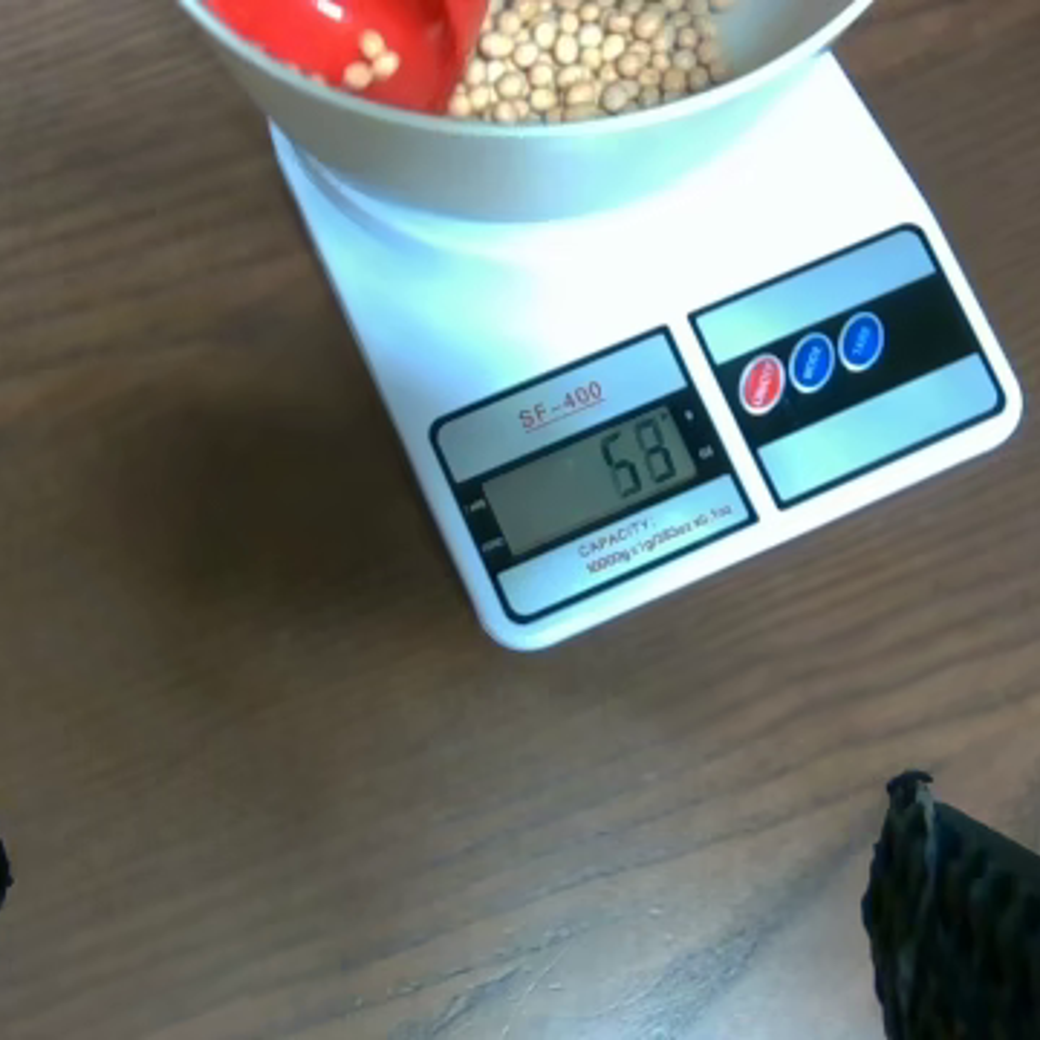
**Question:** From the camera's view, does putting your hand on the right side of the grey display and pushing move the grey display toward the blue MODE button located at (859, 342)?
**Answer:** No.

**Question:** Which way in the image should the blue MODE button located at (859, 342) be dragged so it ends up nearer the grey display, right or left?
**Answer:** Left.

